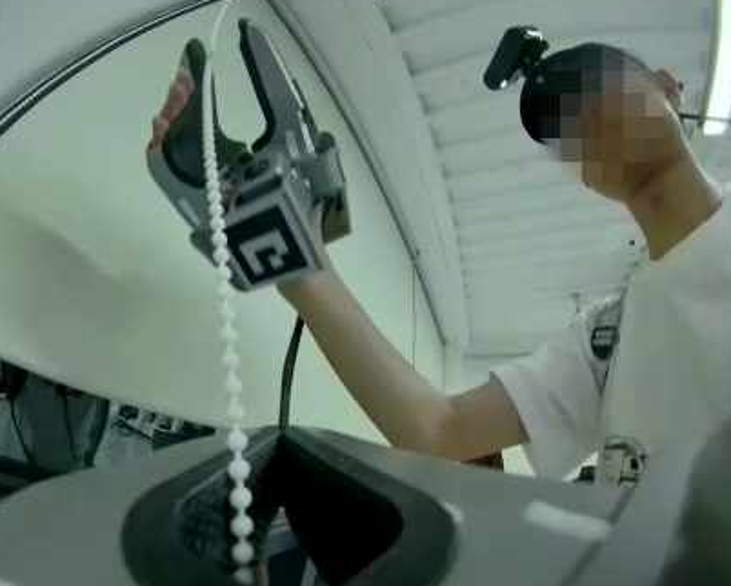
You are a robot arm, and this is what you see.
the spot at (88, 306) depth value: 171 millimetres
the spot at (477, 241) depth value: 2170 millimetres
the spot at (375, 344) depth value: 267 millimetres
the spot at (480, 213) depth value: 1919 millimetres
the spot at (264, 233) depth value: 145 millimetres
